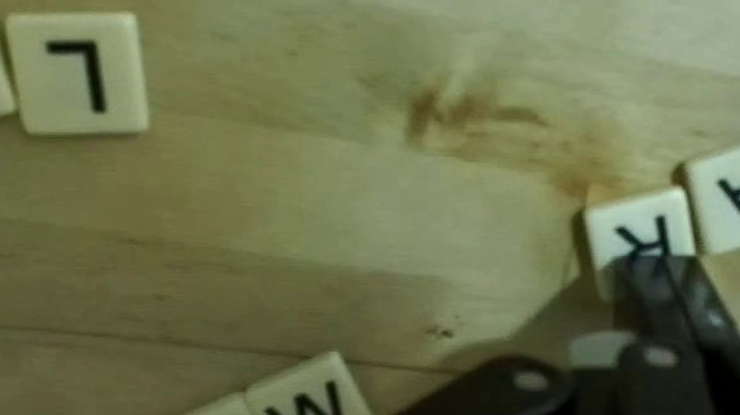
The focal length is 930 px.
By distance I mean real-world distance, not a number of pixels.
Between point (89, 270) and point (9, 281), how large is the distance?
1.3cm

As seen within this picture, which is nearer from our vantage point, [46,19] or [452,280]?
[46,19]

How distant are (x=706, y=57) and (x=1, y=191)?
4.77 inches

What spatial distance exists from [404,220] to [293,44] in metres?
0.036

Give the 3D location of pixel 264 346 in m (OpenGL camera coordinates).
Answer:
(-0.019, -0.026, -0.173)

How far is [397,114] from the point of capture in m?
0.159

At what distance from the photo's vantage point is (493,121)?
0.160 metres

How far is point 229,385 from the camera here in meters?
0.176

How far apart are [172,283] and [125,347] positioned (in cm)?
1.5

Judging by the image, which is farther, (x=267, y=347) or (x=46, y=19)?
(x=267, y=347)

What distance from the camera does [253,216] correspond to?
0.165 metres

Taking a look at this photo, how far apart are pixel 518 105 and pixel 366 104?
26mm

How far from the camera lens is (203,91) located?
15.7 centimetres

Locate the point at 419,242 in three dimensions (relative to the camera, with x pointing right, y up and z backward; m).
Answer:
(0.009, -0.006, -0.167)

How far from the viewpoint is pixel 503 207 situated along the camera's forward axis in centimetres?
16.5

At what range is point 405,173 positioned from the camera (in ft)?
0.533

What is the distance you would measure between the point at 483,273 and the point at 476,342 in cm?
1.4

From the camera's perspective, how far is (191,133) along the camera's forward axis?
160 mm

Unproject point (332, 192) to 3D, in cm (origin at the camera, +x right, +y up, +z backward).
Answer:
(-0.6, 0.3, -16.3)

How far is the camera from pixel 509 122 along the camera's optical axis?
16.0 cm
